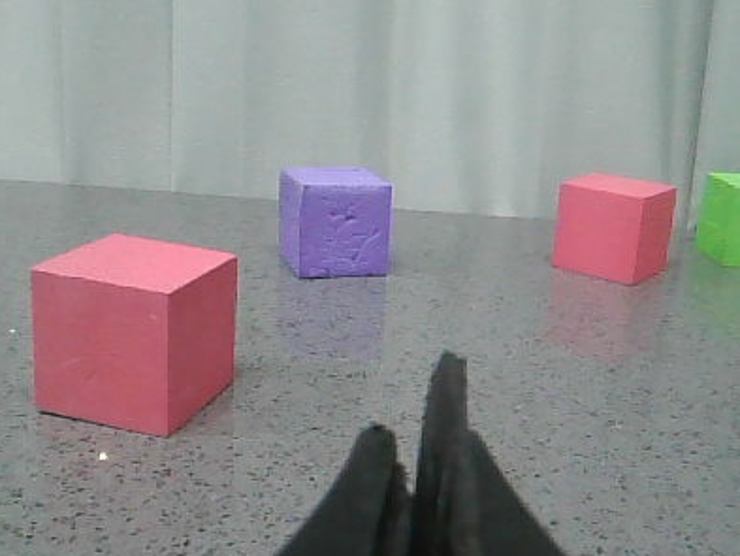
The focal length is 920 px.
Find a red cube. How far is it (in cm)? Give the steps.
Position in the image: (132, 311)
Endpoints: (34, 330), (233, 338)
Size in pixels = sqrt((233 - 34)**2 + (338 - 330)**2) = 199 px
Physical size ~ 8.0 cm
Depth = focal length * physical size / size in pixels = 920 * 8.0 / 199 = 37.0 cm
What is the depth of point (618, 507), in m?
0.339
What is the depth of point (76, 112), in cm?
77.3
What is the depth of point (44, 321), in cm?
36.6
